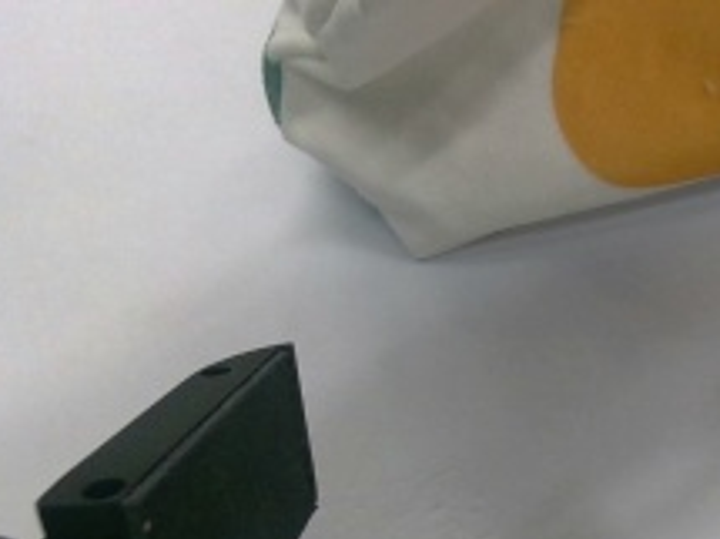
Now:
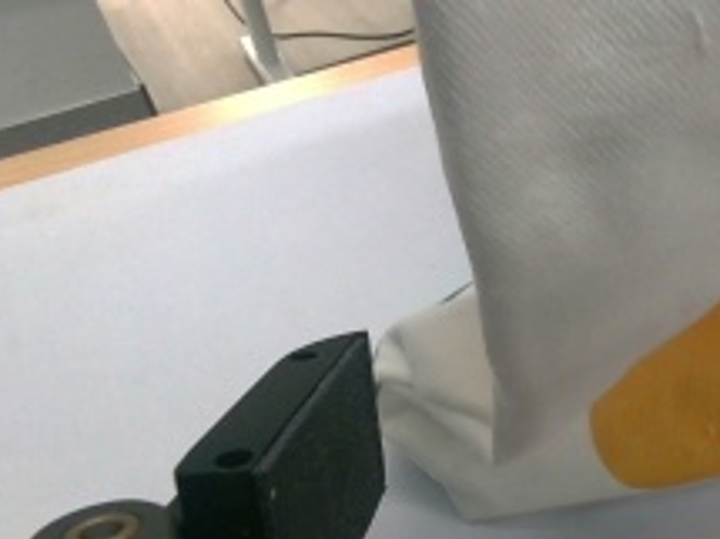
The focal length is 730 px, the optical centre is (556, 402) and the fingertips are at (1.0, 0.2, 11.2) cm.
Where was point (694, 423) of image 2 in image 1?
[688, 80]
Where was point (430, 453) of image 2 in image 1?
[356, 161]
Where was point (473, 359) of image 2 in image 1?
[389, 7]
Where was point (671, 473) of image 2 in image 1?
[664, 159]
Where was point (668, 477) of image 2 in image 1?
[660, 165]
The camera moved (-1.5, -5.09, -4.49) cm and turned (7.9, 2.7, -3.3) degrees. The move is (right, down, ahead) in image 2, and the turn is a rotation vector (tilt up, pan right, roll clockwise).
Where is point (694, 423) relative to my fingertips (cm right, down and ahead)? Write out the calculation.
Match in image 1: (688, 80)
Lens distortion: small
Corrected for the turn = (688, 80) rotated by (-7.9, -2.7, 3.3) degrees = (662, 202)
Disparity in y = 202 - 423 = -221 px
Pixels from centre = 202 - 402 = -200 px
Depth = (focal length · move down - pixels from centre · move ahead) / disparity = (730 · (-5.09) - (-200) · (-4.49)) / (-221) = (-3715.7 - 898) / (-221) = -4613.7 / (-221) = 20.9 cm
Right of the camera = (x - centre x) · depth / focal length = (694 - 556) · 20.9 / 730 = 4.0 cm
Down from the camera = (y - centre y) · depth / focal length = (423 - 402) · 20.9 / 730 = 0.6 cm
Offset = (right, down, depth) - fingertips = (4.0, 0.6, 20.9) - (1.0, 0.2, 11.2) = (3.0, 0.4, 9.7) cm
Between the fingers? no
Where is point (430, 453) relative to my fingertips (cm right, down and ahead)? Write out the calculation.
Match in image 1: (356, 161)
Lens distortion: small
Corrected for the turn = (356, 161) rotated by (-7.9, -2.7, 3.3) degrees = (338, 254)
Disparity in y = 254 - 453 = -199 px
Pixels from centre = 254 - 402 = -148 px
Depth = (focal length · move down - pixels from centre · move ahead) / disparity = (730 · (-5.09) - (-148) · (-4.49)) / (-199) = (-3715.7 - 664.52) / (-199) = -4380.22 / (-199) = 22.0 cm
Right of the camera = (x - centre x) · depth / focal length = (430 - 556) · 22.0 / 730 = -3.8 cm
Down from the camera = (y - centre y) · depth / focal length = (453 - 402) · 22.0 / 730 = 1.5 cm
Offset = (right, down, depth) - fingertips = (-3.8, 1.5, 22.0) - (1.0, 0.2, 11.2) = (-4.8, 1.3, 10.8) cm
Between the fingers? no
